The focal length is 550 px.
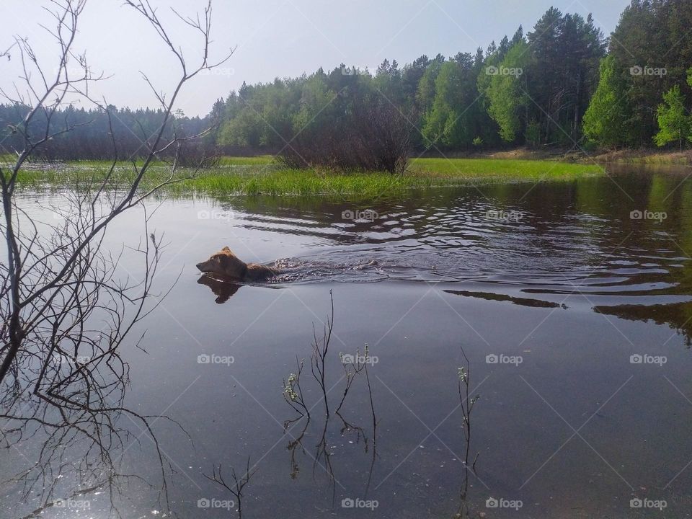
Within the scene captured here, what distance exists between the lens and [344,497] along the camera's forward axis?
326 cm

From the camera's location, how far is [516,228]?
41.1ft

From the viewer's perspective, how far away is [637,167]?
136 ft

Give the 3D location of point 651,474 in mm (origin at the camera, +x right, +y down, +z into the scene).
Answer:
(1917, 1348, 3434)

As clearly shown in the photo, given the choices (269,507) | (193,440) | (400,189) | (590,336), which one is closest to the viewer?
(269,507)

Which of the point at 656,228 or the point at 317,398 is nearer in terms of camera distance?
the point at 317,398

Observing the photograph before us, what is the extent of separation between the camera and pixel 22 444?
3828 millimetres

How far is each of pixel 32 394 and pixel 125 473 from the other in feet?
5.11

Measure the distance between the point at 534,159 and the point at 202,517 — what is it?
186ft

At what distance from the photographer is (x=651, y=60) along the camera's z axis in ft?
164

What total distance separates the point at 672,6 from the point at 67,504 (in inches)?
2353

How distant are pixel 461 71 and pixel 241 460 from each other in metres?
73.8

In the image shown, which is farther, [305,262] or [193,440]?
[305,262]

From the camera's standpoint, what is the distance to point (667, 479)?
339 centimetres

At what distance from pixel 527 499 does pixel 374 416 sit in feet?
4.06

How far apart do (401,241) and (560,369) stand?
6148mm

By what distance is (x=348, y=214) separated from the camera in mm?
14391

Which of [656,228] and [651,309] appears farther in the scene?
[656,228]

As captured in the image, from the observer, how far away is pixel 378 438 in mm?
3832

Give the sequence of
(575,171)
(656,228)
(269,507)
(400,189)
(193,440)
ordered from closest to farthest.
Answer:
(269,507) < (193,440) < (656,228) < (400,189) < (575,171)

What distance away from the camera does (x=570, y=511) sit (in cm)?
312

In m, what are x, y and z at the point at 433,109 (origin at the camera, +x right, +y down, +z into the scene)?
(10.91, -18.63, 68.25)

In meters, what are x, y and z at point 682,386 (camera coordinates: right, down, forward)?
(2.85, 1.07, 4.64)
